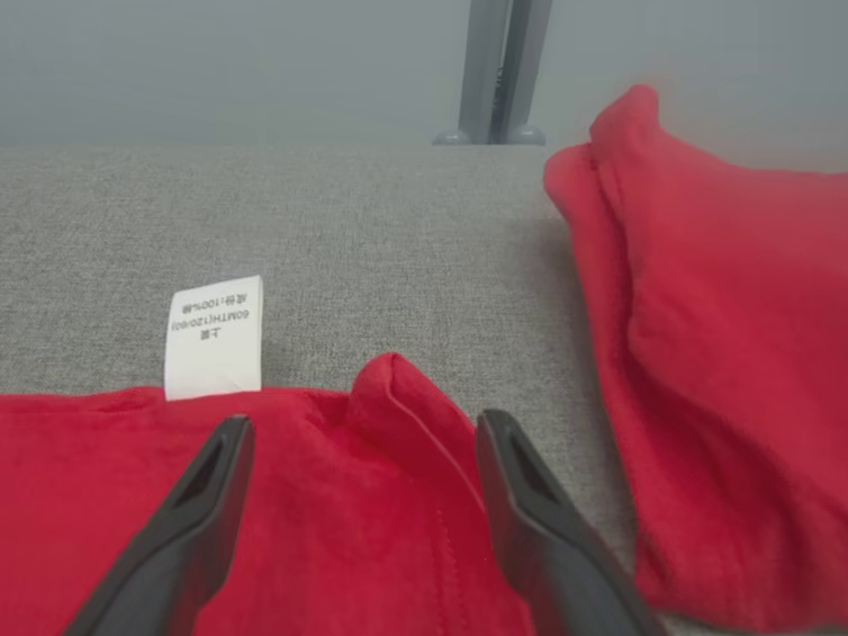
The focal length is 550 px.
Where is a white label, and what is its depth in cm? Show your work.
Location: (213, 339)
Endpoints: (213, 284), (213, 394)
Apparent size = 394 - 284 = 110 px
True size ~ 2.9 cm
Distance = focal length * true size / apparent size = 550 * 2.9 / 110 = 14.5 cm
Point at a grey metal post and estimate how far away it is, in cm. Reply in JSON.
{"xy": [504, 30], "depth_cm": 49.7}
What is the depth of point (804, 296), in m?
0.12
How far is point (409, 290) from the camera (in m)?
0.19
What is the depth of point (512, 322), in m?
0.18
